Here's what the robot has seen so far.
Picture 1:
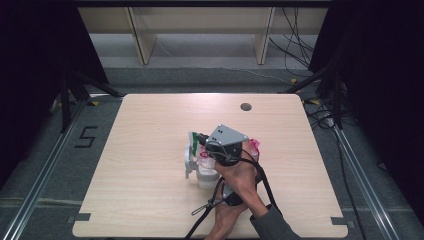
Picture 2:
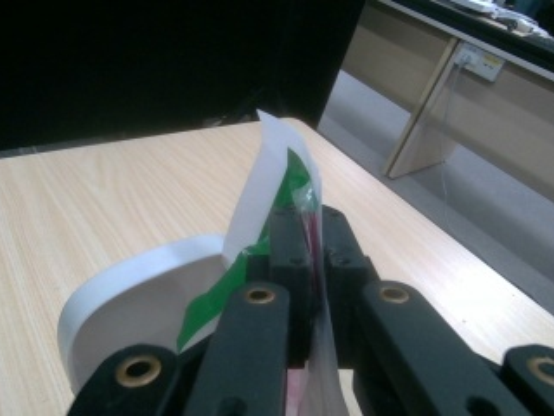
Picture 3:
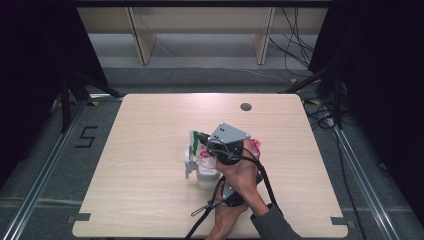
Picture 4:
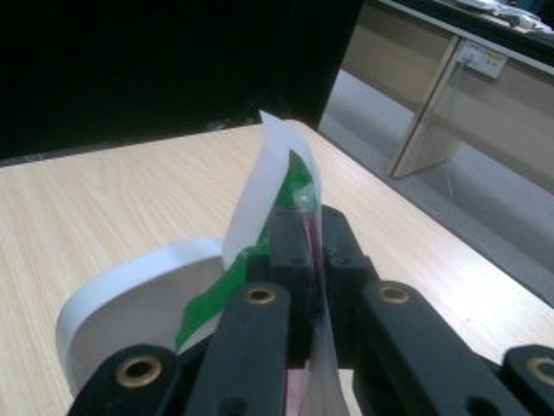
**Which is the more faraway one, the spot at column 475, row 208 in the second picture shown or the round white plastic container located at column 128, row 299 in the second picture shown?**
spot at column 475, row 208 in the second picture shown

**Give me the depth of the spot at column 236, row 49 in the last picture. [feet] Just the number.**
3.6

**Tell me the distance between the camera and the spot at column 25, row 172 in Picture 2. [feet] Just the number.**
1.3

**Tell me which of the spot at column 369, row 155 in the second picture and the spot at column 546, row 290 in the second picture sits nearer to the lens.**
spot at column 546, row 290 in the second picture

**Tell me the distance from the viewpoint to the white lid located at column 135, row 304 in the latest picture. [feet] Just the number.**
0.4

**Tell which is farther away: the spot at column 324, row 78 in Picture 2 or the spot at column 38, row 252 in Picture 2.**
spot at column 324, row 78 in Picture 2

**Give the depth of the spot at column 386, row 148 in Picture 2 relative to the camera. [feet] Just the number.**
6.9

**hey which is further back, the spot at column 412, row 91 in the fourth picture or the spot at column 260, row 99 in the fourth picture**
spot at column 412, row 91 in the fourth picture

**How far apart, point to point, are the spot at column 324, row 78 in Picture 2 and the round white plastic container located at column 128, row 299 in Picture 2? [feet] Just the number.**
4.4

